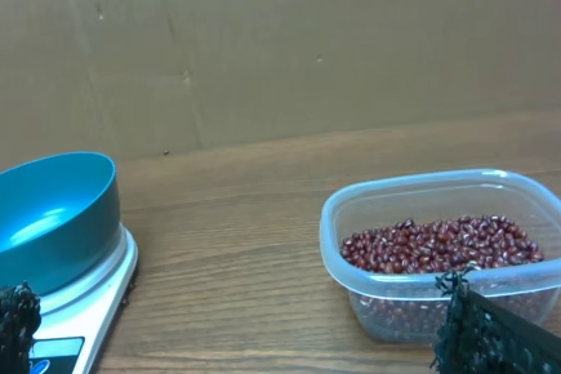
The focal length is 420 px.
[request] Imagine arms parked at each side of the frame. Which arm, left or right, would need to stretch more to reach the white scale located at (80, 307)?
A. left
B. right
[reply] B
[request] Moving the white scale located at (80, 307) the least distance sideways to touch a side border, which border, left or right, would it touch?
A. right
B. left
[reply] B
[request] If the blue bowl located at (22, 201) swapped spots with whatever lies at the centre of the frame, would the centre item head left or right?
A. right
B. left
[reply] B
